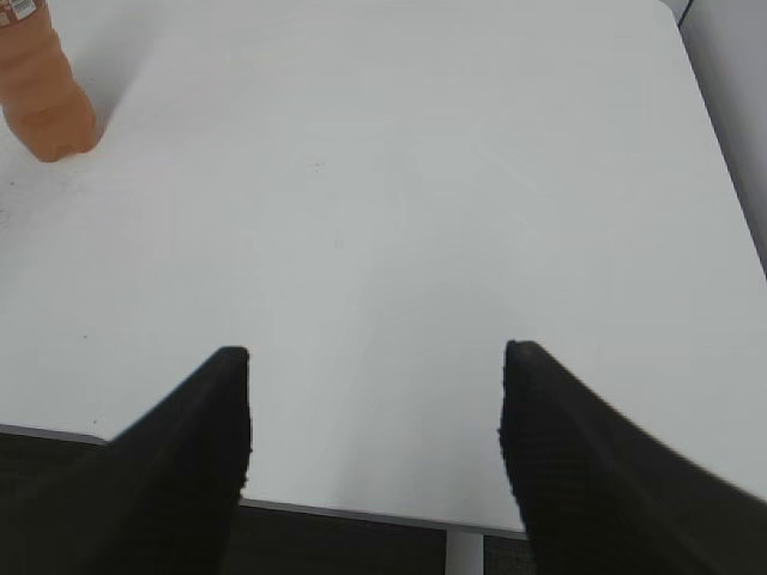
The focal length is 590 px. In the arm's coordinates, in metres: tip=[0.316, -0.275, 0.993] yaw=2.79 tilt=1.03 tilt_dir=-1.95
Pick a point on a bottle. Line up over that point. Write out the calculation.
Bottle: pixel (46, 108)
Spot straight below the gripper: (348, 570)
Error right in the picture: about -0.228 m
Error up in the picture: about 0.298 m
Picture right, in the arm's axes = (cos(yaw), sin(yaw)) = (cos(2.79), sin(2.79)) = (-0.939, 0.344)
Picture up, in the arm's axes = (-sin(yaw), cos(yaw)) = (-0.344, -0.939)
Move = error right * picture right + error up * picture up = -0.228 * (-0.939, 0.344) + 0.298 * (-0.344, -0.939) = (0.112, -0.358) m
New position = tip + move = (0.316, -0.275) + (0.112, -0.358) = (0.428, -0.633) m
Distance to move = sqrt(0.112^2 + (-0.358)^2) = 0.375 m
Lined up before the move (within 0.02 m)? 0.375 >= 0.02, so no
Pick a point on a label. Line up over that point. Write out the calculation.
Label: pixel (14, 17)
Spot straight below the gripper: (348, 570)
Error right in the picture: about -0.222 m
Error up in the picture: about 0.304 m
Picture right, in the arm's axes = (cos(yaw), sin(yaw)) = (cos(2.79), sin(2.79)) = (-0.939, 0.344)
Picture up, in the arm's axes = (-sin(yaw), cos(yaw)) = (-0.344, -0.939)
Move = error right * picture right + error up * picture up = -0.222 * (-0.939, 0.344) + 0.304 * (-0.344, -0.939) = (0.104, -0.362) m
New position = tip + move = (0.316, -0.275) + (0.104, -0.362) = (0.420, -0.637) m
Distance to move = sqrt(0.104^2 + (-0.362)^2) = 0.377 m
Lined up before the move (within 0.02 m)? 0.377 >= 0.02, so no
